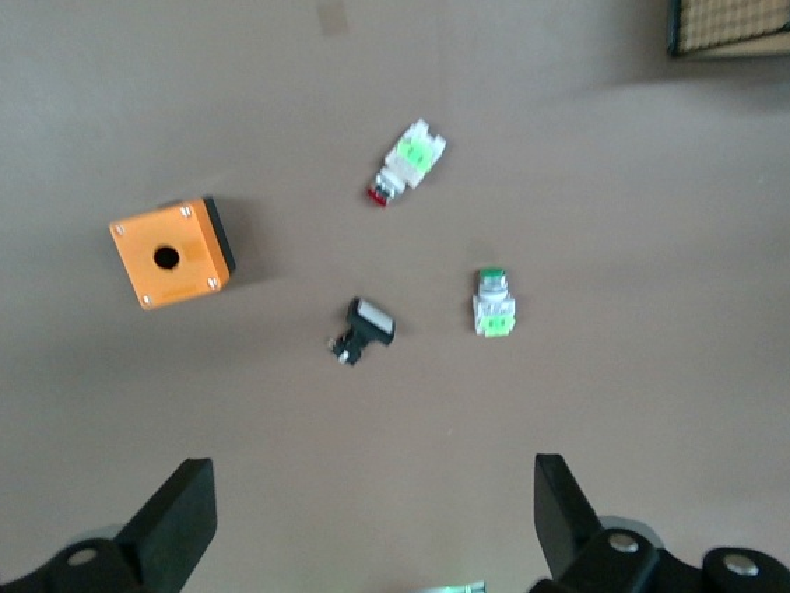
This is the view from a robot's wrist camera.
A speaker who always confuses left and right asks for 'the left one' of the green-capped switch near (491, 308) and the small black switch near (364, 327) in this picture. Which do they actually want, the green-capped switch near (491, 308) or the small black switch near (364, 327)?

the green-capped switch

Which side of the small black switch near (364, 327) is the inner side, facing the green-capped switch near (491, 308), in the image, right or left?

right

